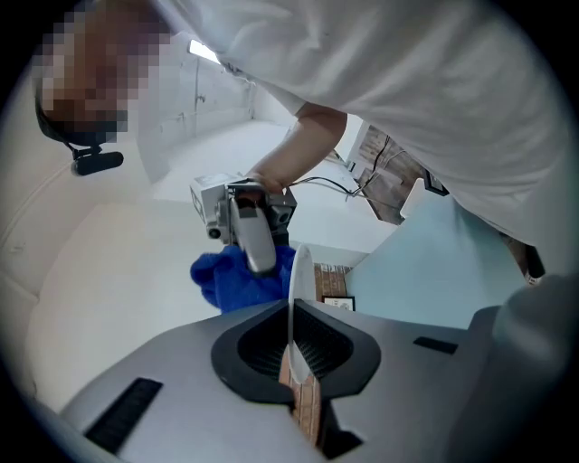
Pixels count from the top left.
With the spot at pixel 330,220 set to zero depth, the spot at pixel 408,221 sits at -19 in.
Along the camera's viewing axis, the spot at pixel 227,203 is 6 in out.
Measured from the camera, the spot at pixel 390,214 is 55 in away.
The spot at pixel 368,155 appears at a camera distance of 68 in.
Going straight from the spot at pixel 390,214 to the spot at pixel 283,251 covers 70 in.
